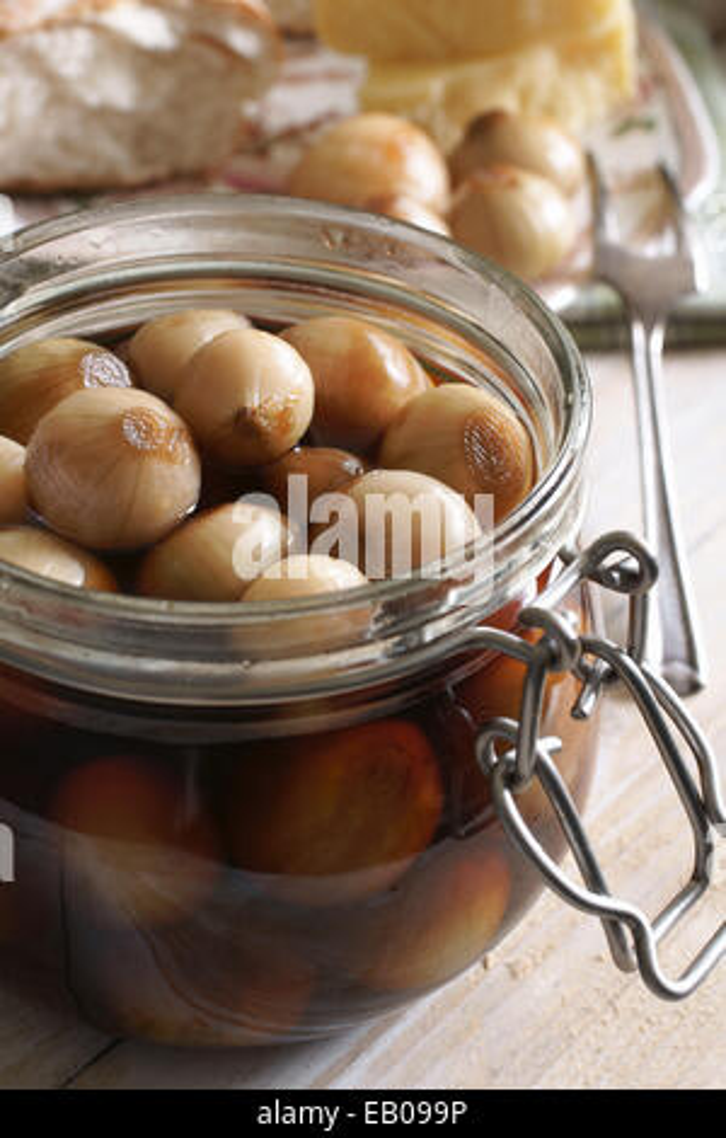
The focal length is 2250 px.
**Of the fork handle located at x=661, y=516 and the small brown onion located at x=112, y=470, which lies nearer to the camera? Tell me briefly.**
Closer: the small brown onion

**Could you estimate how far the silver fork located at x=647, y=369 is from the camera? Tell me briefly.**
Approximately 18.9 inches.

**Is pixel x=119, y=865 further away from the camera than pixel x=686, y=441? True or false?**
false

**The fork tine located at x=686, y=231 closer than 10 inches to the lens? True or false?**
false

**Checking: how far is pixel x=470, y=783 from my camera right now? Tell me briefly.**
13.0 inches, roughly.

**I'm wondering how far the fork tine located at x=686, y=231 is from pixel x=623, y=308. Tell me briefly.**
I get 1.3 inches.

